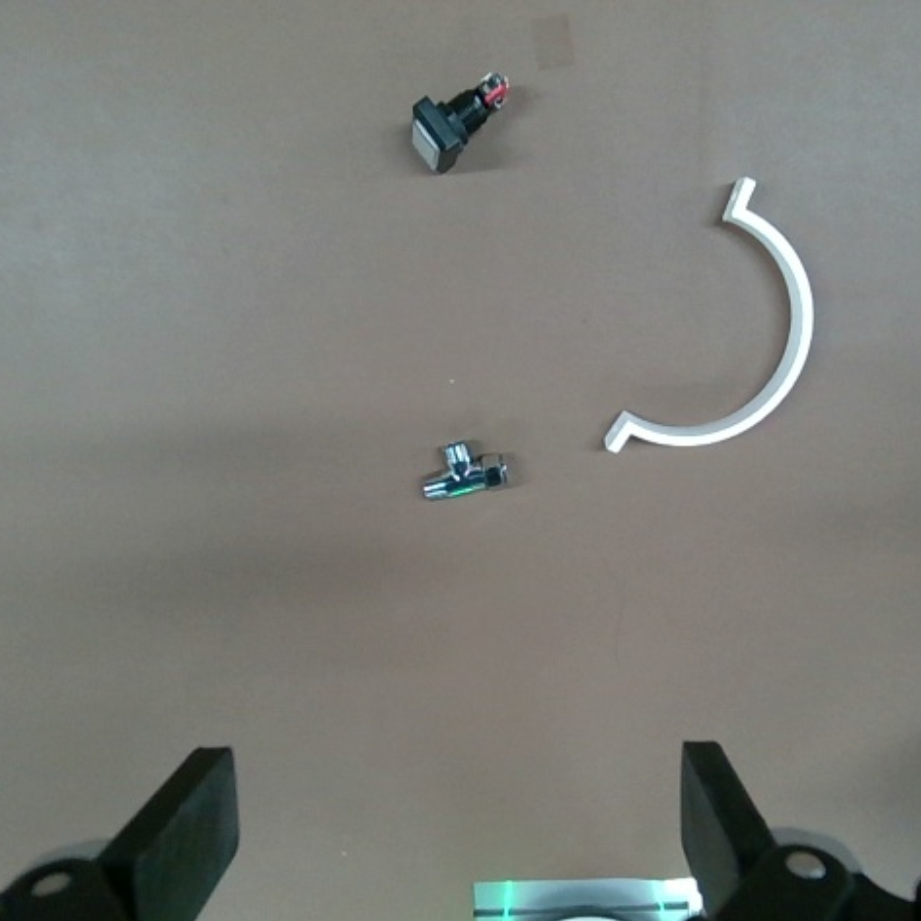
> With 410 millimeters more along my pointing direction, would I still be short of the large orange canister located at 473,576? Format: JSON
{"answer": null}
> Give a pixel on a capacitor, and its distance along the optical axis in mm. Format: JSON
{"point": null, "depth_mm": null}
> vertical gripper-frame offset to the black switch located at 450,119 in mm? Format: JSON Positive means up.
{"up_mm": 248}
